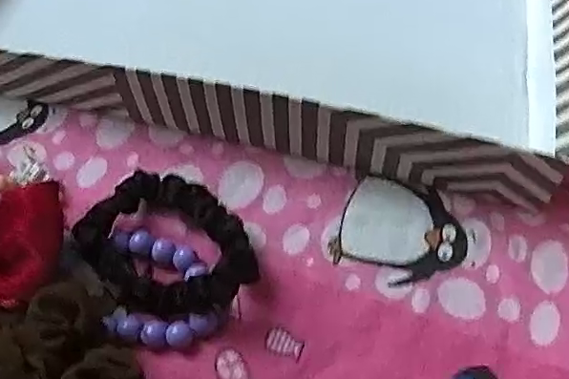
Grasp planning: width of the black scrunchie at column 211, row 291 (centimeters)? 5.2cm or so.
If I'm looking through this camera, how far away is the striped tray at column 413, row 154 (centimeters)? The depth is 20.8cm.
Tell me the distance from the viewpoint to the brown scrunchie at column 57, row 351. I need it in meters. Looks like 0.171m.
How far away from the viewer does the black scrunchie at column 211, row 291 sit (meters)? It's roughly 0.196m from the lens.
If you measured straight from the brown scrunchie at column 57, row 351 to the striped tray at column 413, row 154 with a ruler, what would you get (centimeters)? 14.3cm
